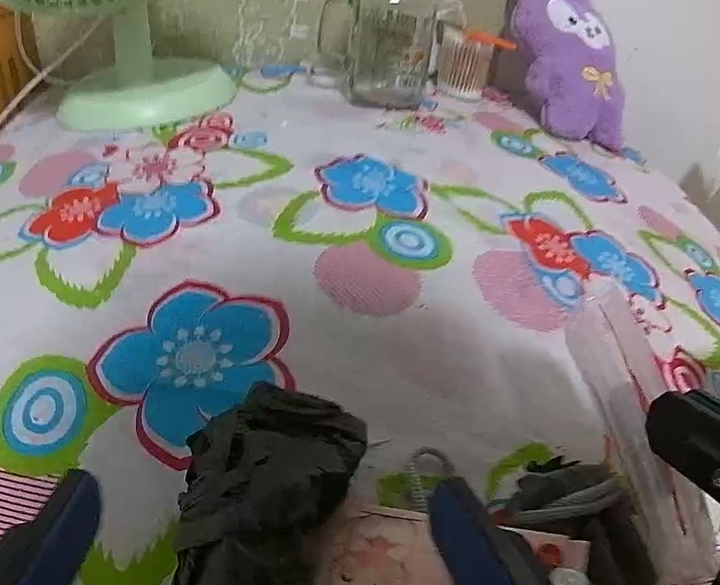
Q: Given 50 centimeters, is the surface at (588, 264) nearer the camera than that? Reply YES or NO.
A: YES
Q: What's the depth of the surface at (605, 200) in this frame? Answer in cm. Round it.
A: 37
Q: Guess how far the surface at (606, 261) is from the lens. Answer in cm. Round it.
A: 30
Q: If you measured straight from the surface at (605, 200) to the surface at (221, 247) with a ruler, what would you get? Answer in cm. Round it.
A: 32
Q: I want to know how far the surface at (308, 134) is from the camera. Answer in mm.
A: 367
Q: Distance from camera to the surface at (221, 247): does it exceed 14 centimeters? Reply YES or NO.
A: YES
